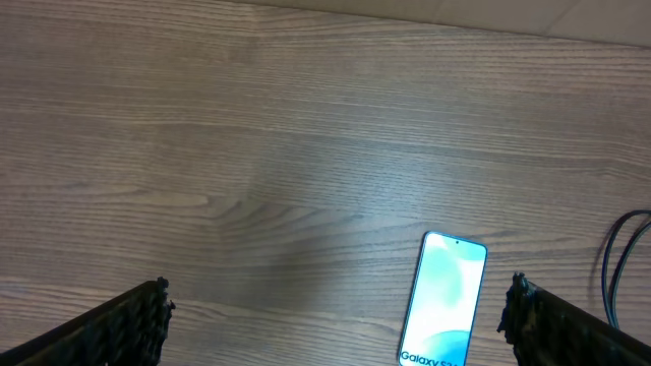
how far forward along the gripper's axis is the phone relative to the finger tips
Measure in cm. About 21.1 centimetres
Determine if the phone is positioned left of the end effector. No
